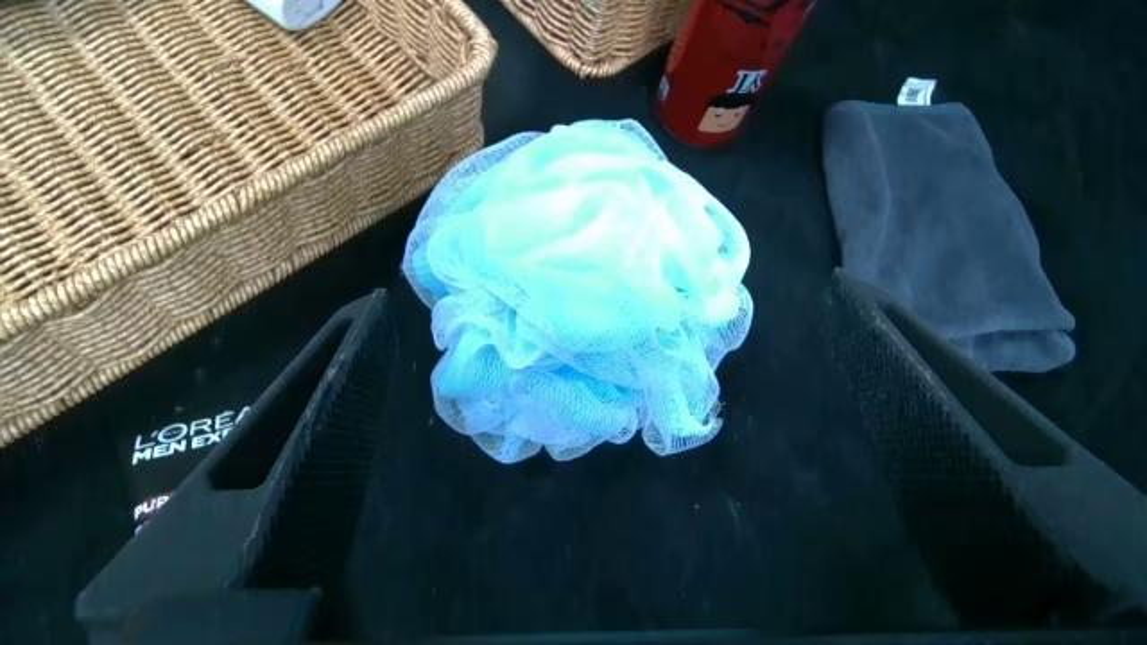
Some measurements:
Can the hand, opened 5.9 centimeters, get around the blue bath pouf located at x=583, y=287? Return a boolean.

false

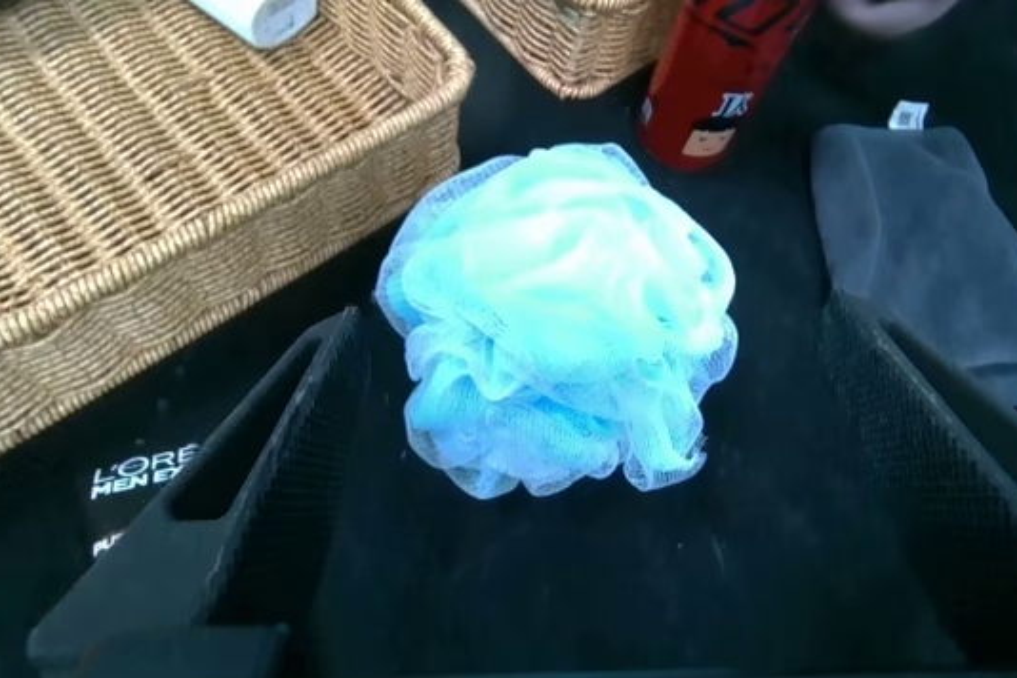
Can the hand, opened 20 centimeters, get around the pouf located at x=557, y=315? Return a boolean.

true

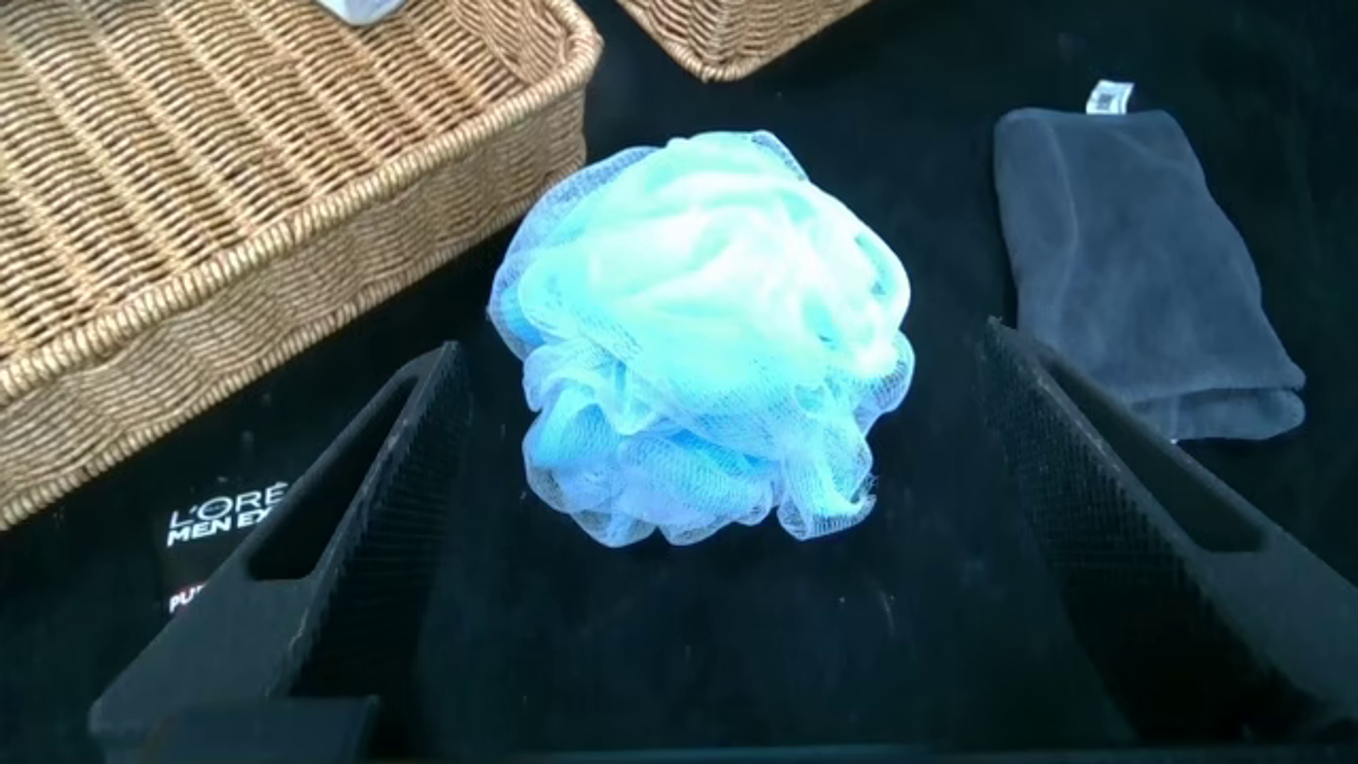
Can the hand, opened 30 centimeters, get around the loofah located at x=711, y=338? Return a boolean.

true

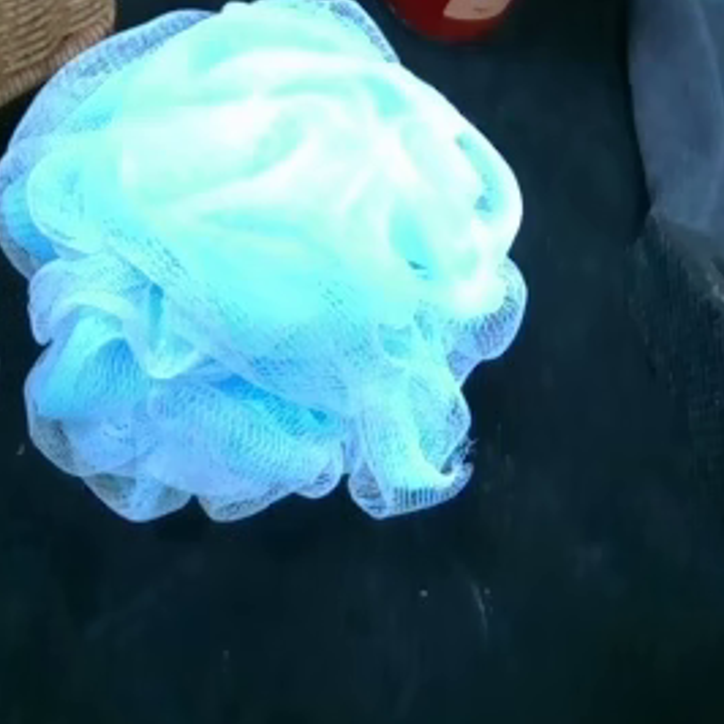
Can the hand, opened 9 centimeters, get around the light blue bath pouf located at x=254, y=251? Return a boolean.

false

